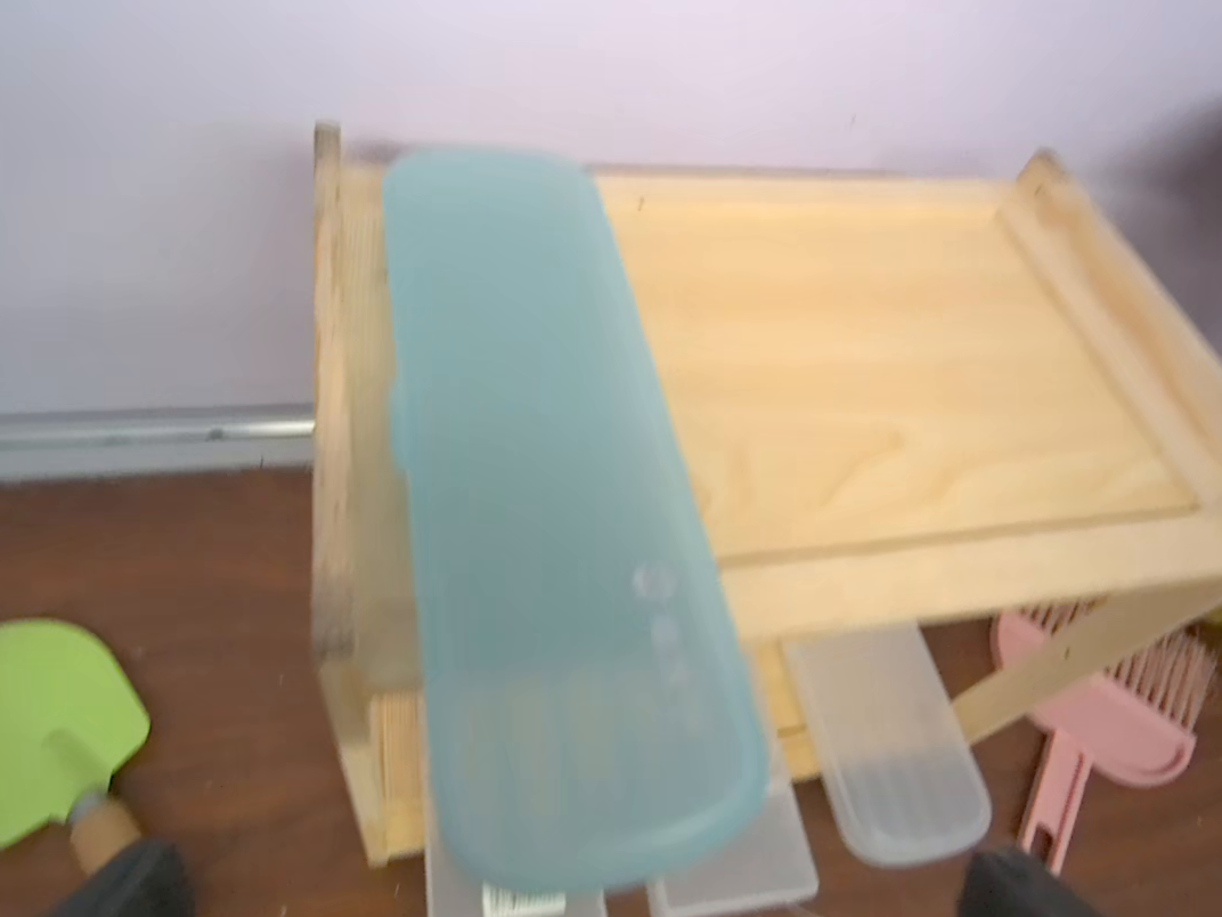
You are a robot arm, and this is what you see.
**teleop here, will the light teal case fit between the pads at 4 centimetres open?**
no

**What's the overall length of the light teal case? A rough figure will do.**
approximately 19 centimetres

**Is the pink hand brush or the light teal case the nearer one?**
the light teal case

